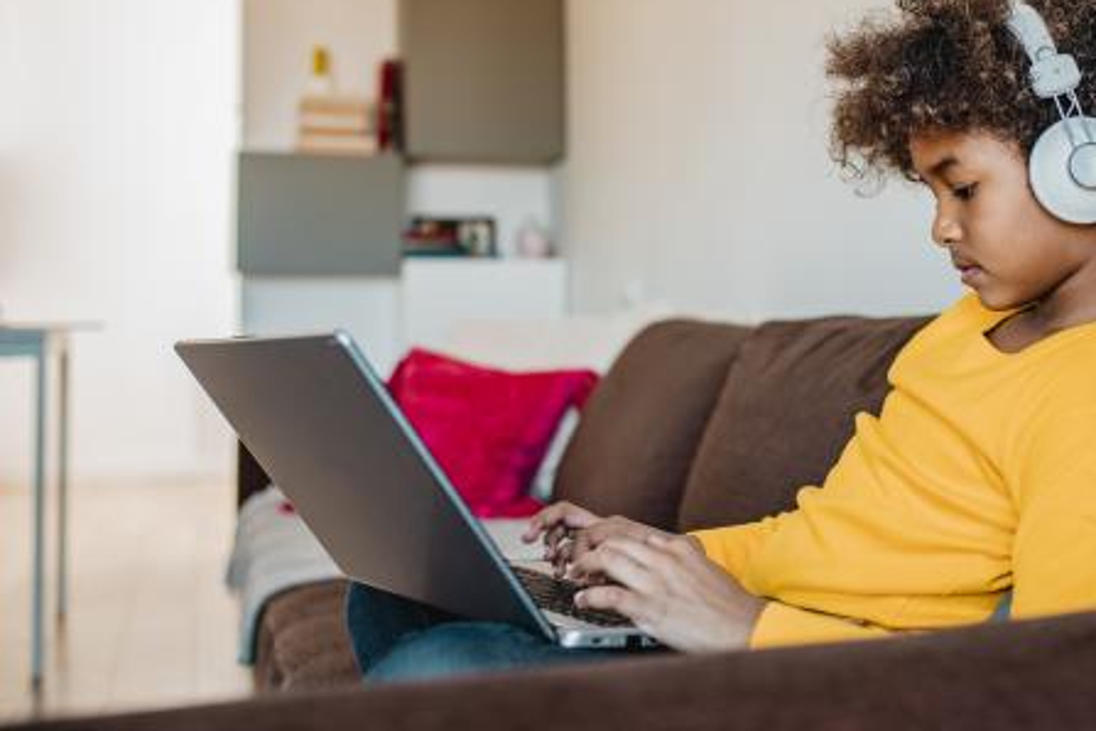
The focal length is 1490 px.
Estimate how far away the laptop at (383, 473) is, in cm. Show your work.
Edge pixels: (175, 347), (651, 646)
True size ~ 40.9 cm
Apparent size = sqrt((651 - 175)**2 + (646 - 347)**2) = 562 px
Depth = focal length * true size / apparent size = 1490 * 40.9 / 562 = 108.4 cm
